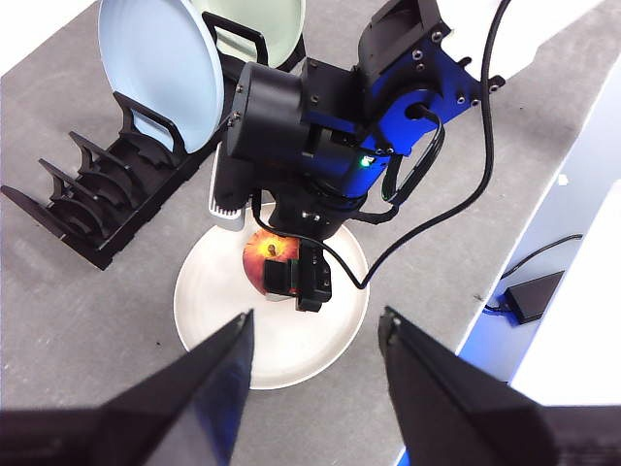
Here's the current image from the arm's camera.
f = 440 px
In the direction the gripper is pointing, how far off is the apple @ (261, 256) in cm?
24.3 cm

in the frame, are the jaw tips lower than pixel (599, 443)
no

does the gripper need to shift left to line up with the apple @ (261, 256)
yes

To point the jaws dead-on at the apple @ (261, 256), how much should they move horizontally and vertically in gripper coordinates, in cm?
left: 5.0 cm; down: 8.4 cm

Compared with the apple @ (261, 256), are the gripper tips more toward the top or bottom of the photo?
bottom

